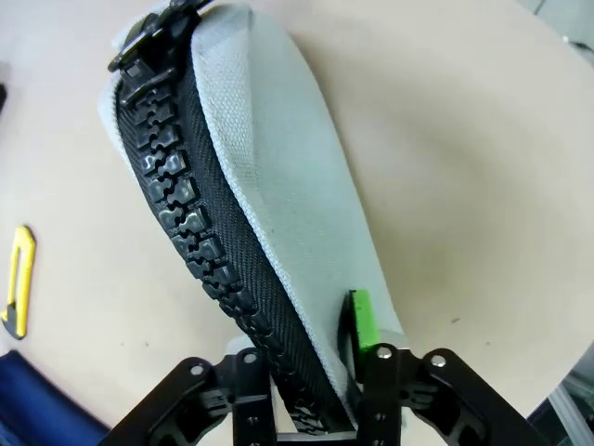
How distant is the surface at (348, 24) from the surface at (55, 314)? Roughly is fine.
about 12 in
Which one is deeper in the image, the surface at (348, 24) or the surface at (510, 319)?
the surface at (510, 319)
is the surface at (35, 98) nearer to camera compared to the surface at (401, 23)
no
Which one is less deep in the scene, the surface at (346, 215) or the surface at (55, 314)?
the surface at (346, 215)
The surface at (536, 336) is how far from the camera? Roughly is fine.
about 7 in
